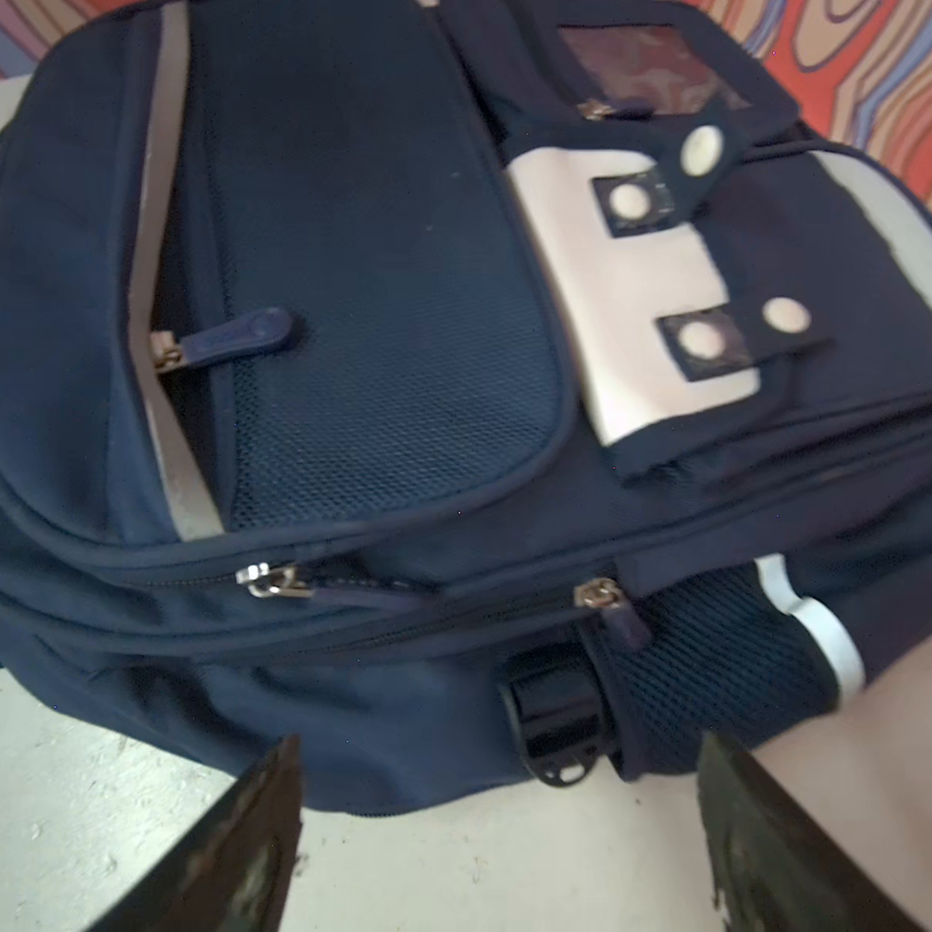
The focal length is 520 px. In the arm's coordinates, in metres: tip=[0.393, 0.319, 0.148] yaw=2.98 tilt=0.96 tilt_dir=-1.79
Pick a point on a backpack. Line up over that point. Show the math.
Backpack: pixel (451, 422)
Going straight down, the gripper lands at: (494, 766)
Gap right in the picture ≈ -0.018 m
Gap up in the picture ≈ 0.081 m
Picture right, in the arm's axes = (cos(yaw), sin(yaw)) = (cos(2.98), sin(2.98)) = (-0.987, 0.161)
Picture up, in the arm's axes = (-sin(yaw), cos(yaw)) = (-0.161, -0.987)
Move = gap right × picture right + gap up × picture up = -0.018 × (-0.987, 0.161) + 0.081 × (-0.161, -0.987) = (0.005, -0.083) m
Goal = tip + move = (0.393, 0.319) + (0.005, -0.083) = (0.398, 0.236) m
Length of the move = √(0.005² + (-0.083)²) = 0.083 m
Already lined up (within 0.02 m)? 0.083 ≥ 0.02, so no
